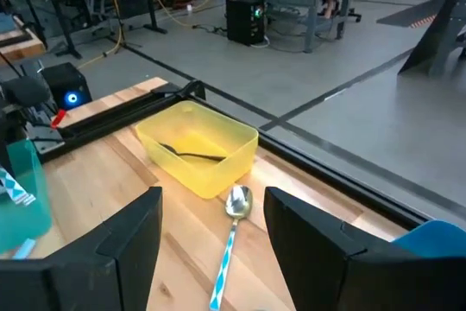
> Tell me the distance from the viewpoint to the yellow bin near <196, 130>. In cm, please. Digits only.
56.3
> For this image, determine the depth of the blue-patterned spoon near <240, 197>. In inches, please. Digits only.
15.6
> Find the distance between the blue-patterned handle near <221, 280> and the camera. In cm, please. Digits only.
31.4
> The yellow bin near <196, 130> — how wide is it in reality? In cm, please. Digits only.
20.4
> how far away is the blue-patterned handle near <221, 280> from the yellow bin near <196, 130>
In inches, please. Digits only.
12.3
